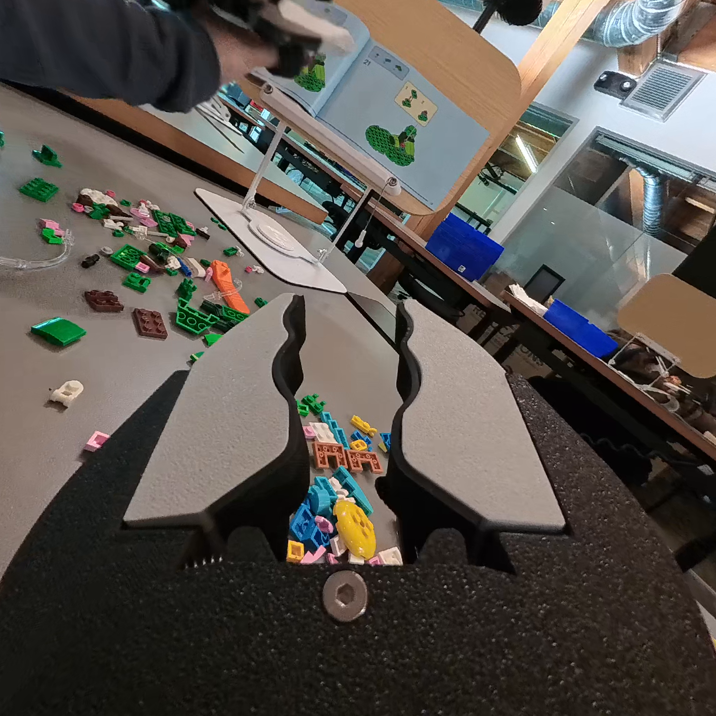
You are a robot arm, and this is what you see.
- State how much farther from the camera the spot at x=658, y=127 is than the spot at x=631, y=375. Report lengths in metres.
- Roughly 1.53 metres farther from the camera.
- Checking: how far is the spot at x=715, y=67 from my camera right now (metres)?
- I'd say 2.90 metres.
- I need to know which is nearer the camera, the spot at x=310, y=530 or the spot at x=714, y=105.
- Looks like the spot at x=310, y=530.
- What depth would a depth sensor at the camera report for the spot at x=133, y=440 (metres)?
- It's roughly 0.07 metres from the lens.
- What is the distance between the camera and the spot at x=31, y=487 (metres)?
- 0.14 metres from the camera.
